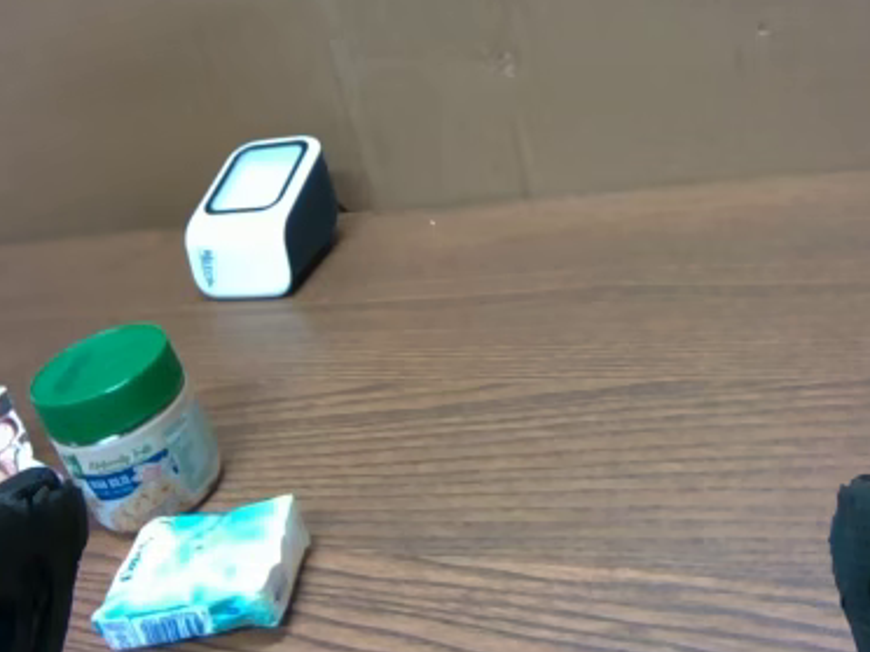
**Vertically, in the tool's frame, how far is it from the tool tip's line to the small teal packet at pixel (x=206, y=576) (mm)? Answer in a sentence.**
In the tool frame, the up-or-down offset from the tool line to the small teal packet at pixel (x=206, y=576) is 179mm down.

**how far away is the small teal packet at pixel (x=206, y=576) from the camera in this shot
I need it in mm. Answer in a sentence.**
The small teal packet at pixel (x=206, y=576) has a depth from the camera of 301mm.

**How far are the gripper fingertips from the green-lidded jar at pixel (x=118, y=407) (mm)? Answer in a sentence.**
From the fingertips, the distance to the green-lidded jar at pixel (x=118, y=407) comes to 301mm.

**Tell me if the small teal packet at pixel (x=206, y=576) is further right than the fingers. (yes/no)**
no

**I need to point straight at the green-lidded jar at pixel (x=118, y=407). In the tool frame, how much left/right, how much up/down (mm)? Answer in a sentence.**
The alignment correction needed for the green-lidded jar at pixel (x=118, y=407) in the gripper's frame is 163mm left and 144mm down.

